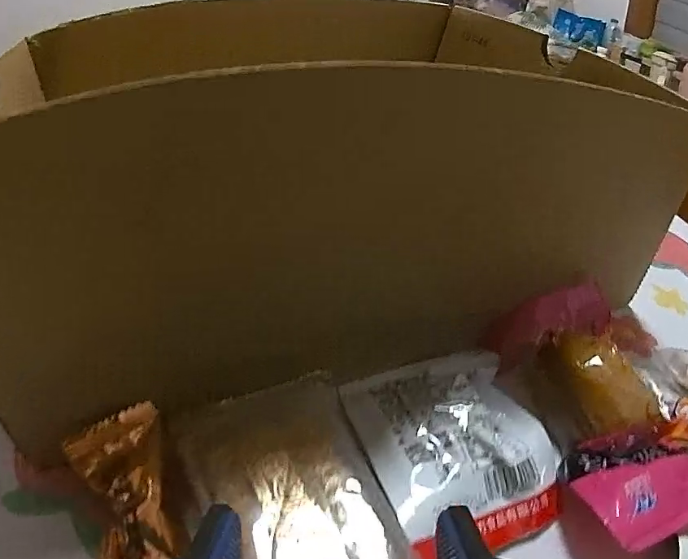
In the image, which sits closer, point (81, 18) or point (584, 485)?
point (584, 485)

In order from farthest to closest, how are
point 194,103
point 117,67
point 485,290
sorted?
point 117,67
point 485,290
point 194,103

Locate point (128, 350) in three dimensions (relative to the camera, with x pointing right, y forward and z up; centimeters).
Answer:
(-6.3, 13.6, -1.9)

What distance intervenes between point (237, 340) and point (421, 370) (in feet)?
0.250

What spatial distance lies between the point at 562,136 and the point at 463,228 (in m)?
0.047

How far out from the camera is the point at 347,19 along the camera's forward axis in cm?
32.7

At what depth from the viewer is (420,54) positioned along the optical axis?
362 millimetres

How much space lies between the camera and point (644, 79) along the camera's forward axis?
21.5cm

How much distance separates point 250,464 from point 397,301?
7.4 cm

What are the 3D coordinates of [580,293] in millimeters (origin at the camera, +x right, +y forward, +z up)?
(103, 202, -2)

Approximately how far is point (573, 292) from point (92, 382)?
0.627 ft

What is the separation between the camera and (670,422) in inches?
6.38

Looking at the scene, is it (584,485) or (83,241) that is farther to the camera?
(584,485)

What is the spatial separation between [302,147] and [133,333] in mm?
69

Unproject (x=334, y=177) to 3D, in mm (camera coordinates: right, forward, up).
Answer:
(-2, 129, 27)

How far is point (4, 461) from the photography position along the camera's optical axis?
0.148 metres

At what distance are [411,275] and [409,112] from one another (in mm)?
59

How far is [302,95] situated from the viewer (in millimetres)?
111

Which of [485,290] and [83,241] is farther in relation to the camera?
[485,290]

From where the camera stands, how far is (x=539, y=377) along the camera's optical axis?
18.2 cm

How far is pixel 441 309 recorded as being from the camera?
0.605 feet

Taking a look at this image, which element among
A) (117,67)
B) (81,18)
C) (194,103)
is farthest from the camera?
(81,18)

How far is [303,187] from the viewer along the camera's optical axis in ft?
0.417
